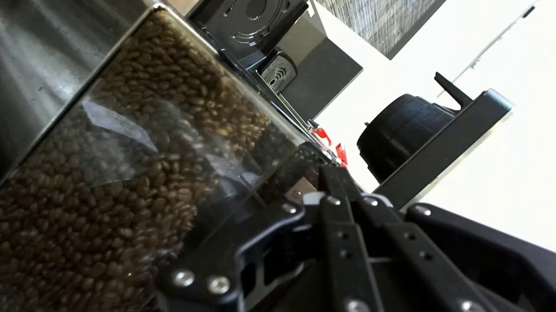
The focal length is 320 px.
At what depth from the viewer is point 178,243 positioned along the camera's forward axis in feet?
0.606

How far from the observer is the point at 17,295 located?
205mm

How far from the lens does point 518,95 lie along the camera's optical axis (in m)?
3.170

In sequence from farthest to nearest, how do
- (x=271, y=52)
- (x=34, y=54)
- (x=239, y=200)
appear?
(x=271, y=52) → (x=34, y=54) → (x=239, y=200)

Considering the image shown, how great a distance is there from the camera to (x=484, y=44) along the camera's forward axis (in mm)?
3512

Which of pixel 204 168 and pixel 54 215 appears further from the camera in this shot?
pixel 54 215

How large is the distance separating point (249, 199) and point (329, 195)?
0.179 feet

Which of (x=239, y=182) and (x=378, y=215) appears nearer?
(x=378, y=215)

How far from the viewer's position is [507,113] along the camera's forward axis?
38.8 centimetres

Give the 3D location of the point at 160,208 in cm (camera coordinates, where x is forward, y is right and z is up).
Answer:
(18.6, -6.9, -3.1)

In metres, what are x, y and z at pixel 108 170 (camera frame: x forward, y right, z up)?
(0.200, -0.107, -0.009)

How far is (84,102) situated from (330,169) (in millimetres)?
172

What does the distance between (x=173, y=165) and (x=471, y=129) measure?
373 mm

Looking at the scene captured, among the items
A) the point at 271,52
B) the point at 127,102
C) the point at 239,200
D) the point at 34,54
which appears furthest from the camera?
the point at 271,52

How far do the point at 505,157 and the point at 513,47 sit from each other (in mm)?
1500

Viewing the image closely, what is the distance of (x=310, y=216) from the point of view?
125mm

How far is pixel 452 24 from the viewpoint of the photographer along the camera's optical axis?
11.939 feet

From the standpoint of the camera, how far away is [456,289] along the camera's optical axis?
0.072 meters

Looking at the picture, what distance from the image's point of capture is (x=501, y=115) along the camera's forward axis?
390 mm

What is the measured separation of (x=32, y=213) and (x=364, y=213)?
220 millimetres

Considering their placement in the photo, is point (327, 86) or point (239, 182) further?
point (327, 86)

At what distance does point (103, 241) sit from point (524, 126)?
3564mm

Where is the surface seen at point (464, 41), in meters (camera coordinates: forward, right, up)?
(3.591, 2.100, 1.290)
